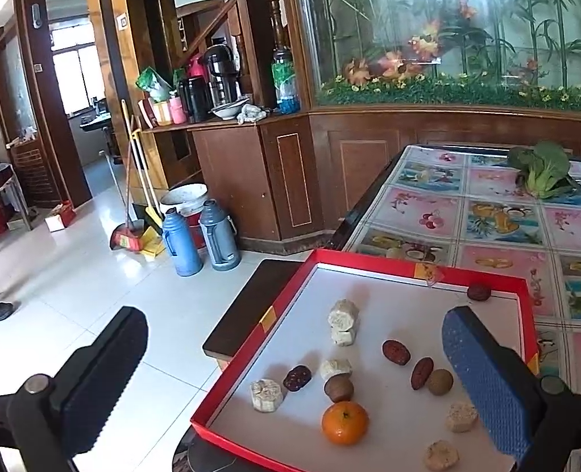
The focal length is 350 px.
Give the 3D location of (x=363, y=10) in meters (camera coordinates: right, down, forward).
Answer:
(0.315, -0.961, 1.253)

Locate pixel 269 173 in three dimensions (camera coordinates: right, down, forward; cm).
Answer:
(-9.8, -29.1, 162.4)

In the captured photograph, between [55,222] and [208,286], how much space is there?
1.977 metres

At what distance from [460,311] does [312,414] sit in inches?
8.24

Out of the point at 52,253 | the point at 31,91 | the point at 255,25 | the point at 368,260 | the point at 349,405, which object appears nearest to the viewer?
the point at 349,405

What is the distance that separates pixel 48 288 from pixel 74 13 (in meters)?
4.160

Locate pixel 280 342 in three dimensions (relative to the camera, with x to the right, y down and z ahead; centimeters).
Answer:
(-1.0, 10.6, 34.0)

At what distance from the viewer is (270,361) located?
31.9 cm

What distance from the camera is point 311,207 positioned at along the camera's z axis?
1.773m

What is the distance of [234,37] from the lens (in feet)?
5.317

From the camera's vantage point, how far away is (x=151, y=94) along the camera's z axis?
1723mm

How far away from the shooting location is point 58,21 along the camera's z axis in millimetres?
3394

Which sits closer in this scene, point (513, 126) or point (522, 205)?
point (522, 205)

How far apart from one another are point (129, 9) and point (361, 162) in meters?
1.586

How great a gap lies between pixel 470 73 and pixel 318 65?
69.6cm

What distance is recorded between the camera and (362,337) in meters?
0.332

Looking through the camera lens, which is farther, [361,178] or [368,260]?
[361,178]

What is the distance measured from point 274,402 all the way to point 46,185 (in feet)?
12.706

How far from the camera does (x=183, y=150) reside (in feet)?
7.041

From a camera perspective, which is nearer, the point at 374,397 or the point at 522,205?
the point at 374,397

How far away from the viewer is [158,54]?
1.824 meters

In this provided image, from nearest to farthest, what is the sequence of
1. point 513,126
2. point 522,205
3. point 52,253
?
1. point 522,205
2. point 513,126
3. point 52,253

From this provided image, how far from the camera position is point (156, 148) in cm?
196.3
